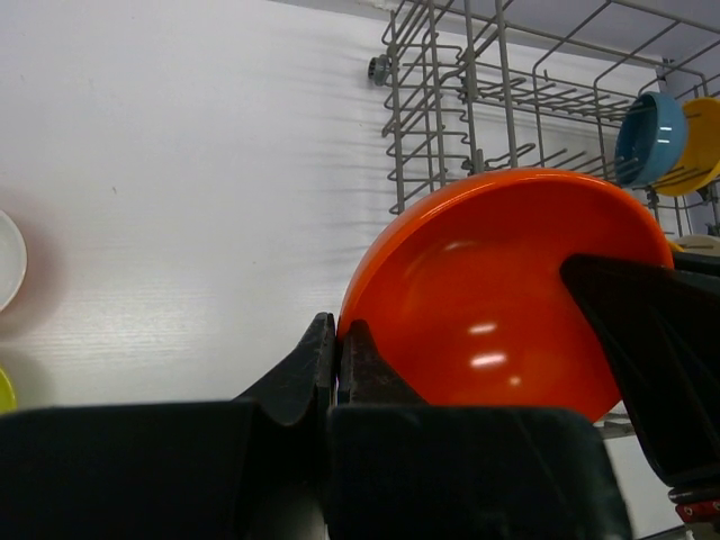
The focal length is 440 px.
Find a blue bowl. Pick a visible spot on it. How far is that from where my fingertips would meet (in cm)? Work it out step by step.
Where the fingertips would meet: pixel (345, 324), depth ~ 14.9 cm
Blue bowl: pixel (654, 129), depth ~ 51.8 cm
Forward = object depth - fingertip depth = 51.8 - 14.9 = 36.9 cm
Right of the fingertips ~ 35.2 cm
Down from the fingertips ~ -19.0 cm
Total distance = sqrt(forward**2 + right**2 + down**2) = sqrt(36.9**2 + 35.2**2 + (-19.0)**2) = 54.4 cm
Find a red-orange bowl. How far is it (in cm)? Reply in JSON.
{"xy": [466, 304], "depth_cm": 17.8}
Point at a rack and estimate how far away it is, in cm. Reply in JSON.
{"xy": [558, 111], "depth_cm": 60.1}
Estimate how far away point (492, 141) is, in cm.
56.3
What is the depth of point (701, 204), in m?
0.620
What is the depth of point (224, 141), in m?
0.468
